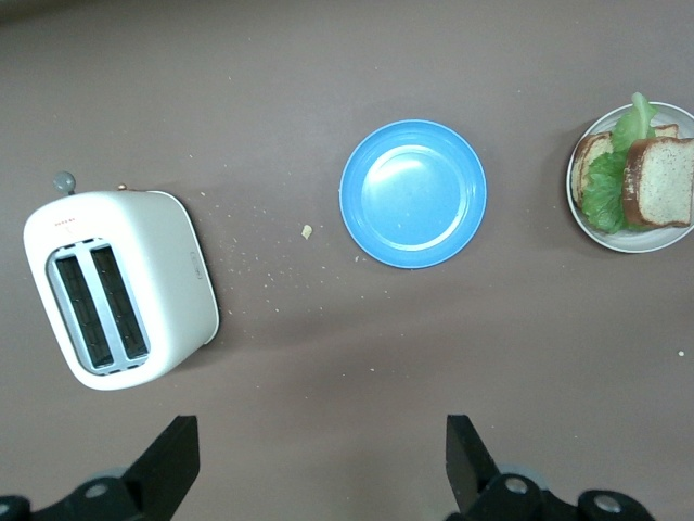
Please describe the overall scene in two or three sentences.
A greyish-brown surface is viewed from above, with a white two-slot toaster on the left, an empty blue plate near the centre, and a white plate of bread and green lettuce at the right edge. Pale crumbs are scattered across the surface, mostly between the toaster and the blue plate. Two black gripper fingers extend into view from the bottom of the image.

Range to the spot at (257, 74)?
576 mm.

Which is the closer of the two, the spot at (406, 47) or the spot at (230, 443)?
The spot at (406, 47).

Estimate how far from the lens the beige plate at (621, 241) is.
580 mm.

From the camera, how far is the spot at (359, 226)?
587 mm.

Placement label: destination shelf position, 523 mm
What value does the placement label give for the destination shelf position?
523 mm

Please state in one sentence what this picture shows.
The picture shows a white toaster, an empty blue plate, and a white plate bearing bread and lettuce on a greyish-brown surface, with two black gripper fingers at the lower edge.

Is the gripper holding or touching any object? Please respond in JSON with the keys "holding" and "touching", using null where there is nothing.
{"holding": null, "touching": null}

